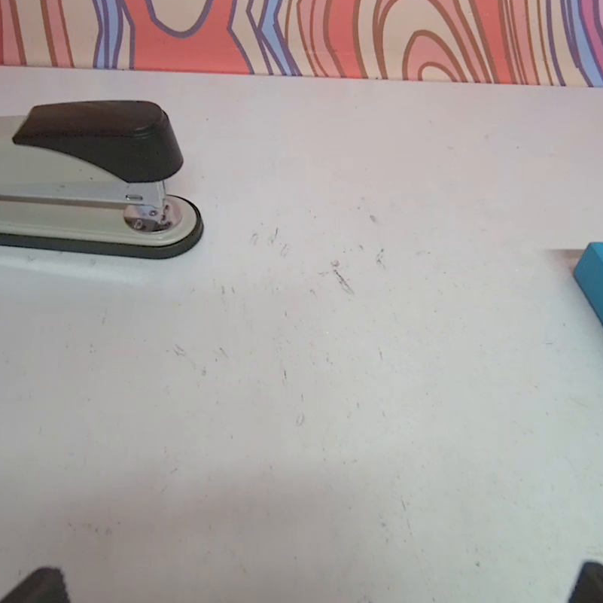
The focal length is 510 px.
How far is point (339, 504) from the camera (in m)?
0.18
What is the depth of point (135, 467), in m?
0.18
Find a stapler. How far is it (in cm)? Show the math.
Location: (56, 177)
Edges: (22, 117), (22, 246)
Size in the image = 246 - 117 = 129 px
Actual size ≈ 5.7 cm
Distance from the camera = focal length * actual size / size in the image = 510 * 5.7 / 129 = 22.5 cm
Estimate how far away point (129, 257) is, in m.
0.25
